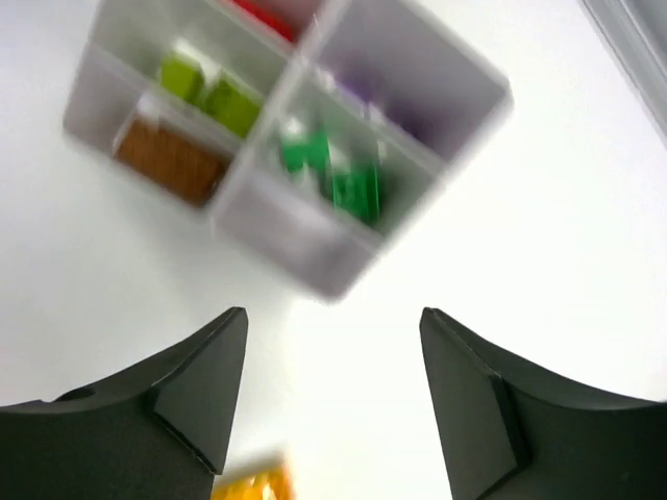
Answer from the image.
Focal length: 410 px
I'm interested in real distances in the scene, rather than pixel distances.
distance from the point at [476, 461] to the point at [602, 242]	35 centimeters
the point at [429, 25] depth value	19 centimeters
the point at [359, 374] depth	34 centimeters
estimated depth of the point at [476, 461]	9 centimeters
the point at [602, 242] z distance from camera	37 centimeters
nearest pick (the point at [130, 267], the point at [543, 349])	the point at [130, 267]
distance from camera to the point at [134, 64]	26 centimeters
